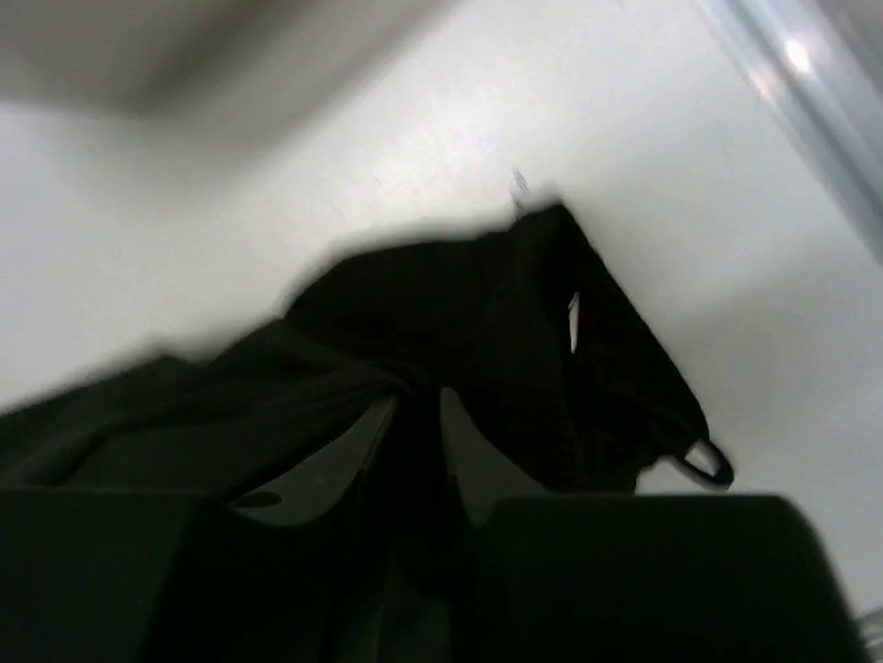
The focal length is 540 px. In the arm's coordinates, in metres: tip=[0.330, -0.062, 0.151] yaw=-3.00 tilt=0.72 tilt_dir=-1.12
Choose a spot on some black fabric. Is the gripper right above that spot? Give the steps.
Black fabric: pixel (464, 314)
Going straight down, the gripper lands at: (484, 333)
Offset right in the image: about -0.011 m
Offset up in the image: about 0.007 m
Image right, in the arm's axes = (cos(yaw), sin(yaw)) = (cos(-3.00), sin(-3.00)) = (-0.990, -0.141)
Image up, in the arm's axes = (-sin(yaw), cos(yaw)) = (0.141, -0.990)
Move = offset right * image right + offset up * image up = -0.011 * (-0.990, -0.141) + 0.007 * (0.141, -0.990) = (0.012, -0.005) m
Goal = tip + move = (0.330, -0.062) + (0.012, -0.005) = (0.342, -0.067) m
Distance to move = sqrt(0.012^2 + (-0.005)^2) = 0.013 m
Lined up (within 0.02 m)? 0.013 < 0.02, so yes
